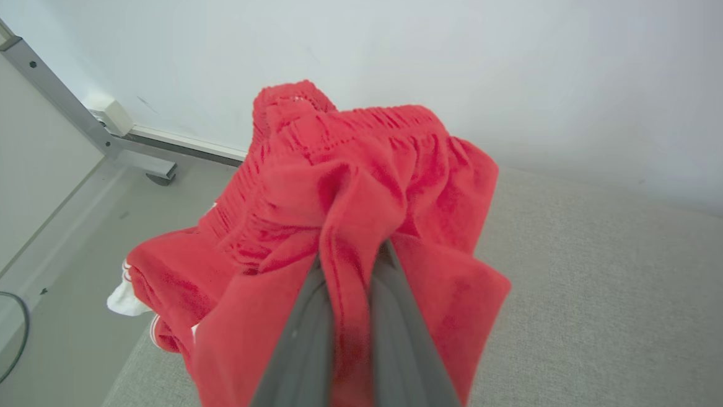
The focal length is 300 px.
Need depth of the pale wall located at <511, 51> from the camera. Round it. 0.40 m
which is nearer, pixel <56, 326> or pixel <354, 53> pixel <354, 53>
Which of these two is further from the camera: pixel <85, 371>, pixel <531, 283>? pixel <85, 371>
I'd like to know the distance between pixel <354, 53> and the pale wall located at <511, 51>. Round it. 0.21 m
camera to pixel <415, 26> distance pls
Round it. 0.40 m
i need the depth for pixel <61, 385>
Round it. 0.54 m
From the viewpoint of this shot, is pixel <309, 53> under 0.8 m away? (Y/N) Y
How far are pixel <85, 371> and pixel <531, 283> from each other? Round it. 0.81 m
